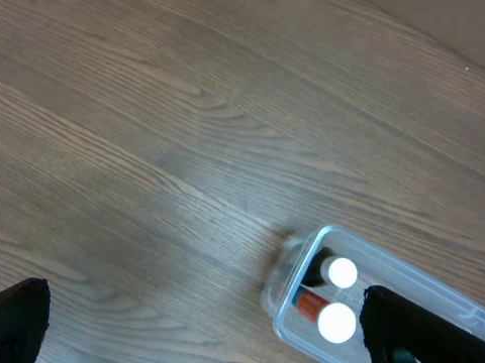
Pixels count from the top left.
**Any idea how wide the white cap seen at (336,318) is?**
3.4 cm

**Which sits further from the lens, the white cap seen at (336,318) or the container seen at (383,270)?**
the container

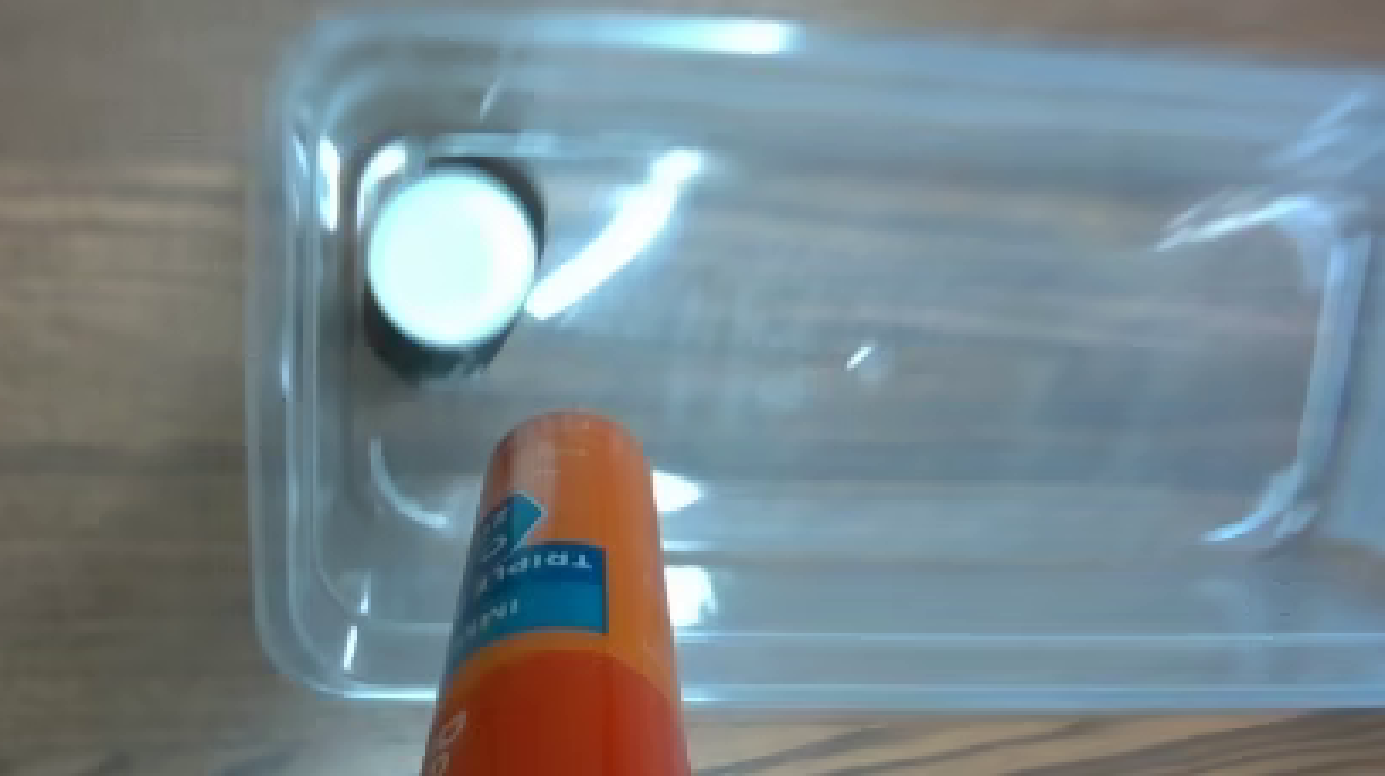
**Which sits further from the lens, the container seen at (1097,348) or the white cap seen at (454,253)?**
the container

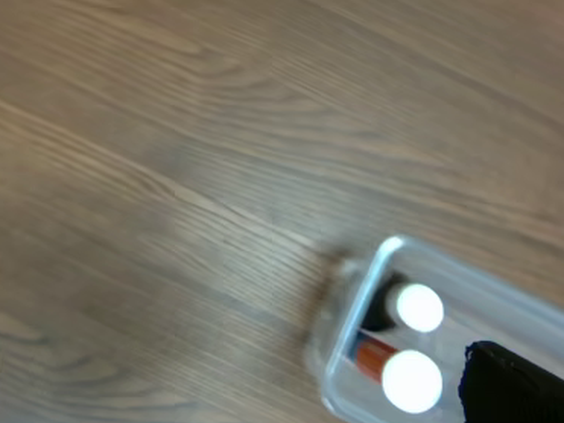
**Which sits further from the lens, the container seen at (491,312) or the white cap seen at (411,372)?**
the container

